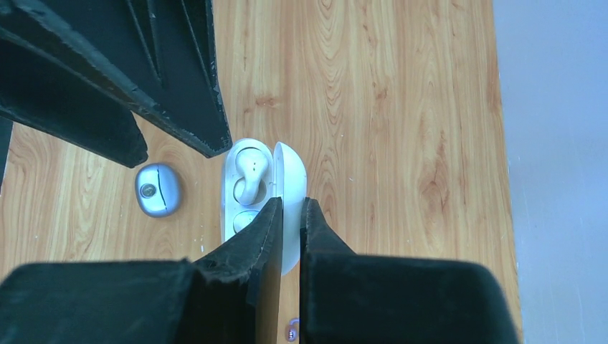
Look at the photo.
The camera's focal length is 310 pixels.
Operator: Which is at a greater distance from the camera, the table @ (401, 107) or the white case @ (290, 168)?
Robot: The table
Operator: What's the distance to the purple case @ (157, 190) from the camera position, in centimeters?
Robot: 34.6 cm
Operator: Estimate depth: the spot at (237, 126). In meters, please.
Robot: 0.410 m
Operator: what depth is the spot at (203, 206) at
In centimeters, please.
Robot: 38.3 cm
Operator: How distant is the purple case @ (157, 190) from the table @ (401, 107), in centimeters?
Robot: 37.2 cm
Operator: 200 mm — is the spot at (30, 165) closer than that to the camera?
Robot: No
